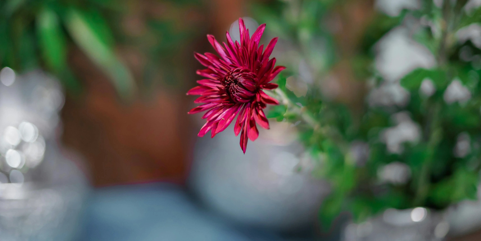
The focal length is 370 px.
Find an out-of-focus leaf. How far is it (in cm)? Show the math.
Pixel: (100, 53)
Edges: (67, 12), (133, 94)
Size in the image = sqrt((133 - 67)^2 + (94 - 12)^2) = 105 px
Actual size ≈ 10.7 cm
Depth = focal length * actual size / size in the image = 370 * 10.7 / 105 = 37.7 cm
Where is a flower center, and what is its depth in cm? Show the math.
Pixel: (240, 85)
Edges: (231, 71), (250, 100)
Size in the image = sqrt((250 - 231)^2 + (100 - 71)^2) = 35 px
Actual size ≈ 1.7 cm
Depth = focal length * actual size / size in the image = 370 * 1.7 / 35 = 18.0 cm
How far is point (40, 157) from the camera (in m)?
0.355
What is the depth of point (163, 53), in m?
0.517
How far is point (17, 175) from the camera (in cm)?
33.9
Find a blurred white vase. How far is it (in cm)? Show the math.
Pixel: (258, 179)
Edges: (194, 159), (322, 198)
Size in the image = sqrt((322 - 194)^2 + (198 - 159)^2) = 134 px
Actual size ≈ 14.8 cm
Depth = focal length * actual size / size in the image = 370 * 14.8 / 134 = 40.9 cm
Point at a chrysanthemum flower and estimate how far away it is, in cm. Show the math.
Pixel: (236, 85)
Edges: (213, 137), (242, 19)
Size in the image = sqrt((242 - 213)^2 + (137 - 19)^2) = 122 px
Actual size ≈ 5.9 cm
Depth = focal length * actual size / size in the image = 370 * 5.9 / 122 = 17.9 cm
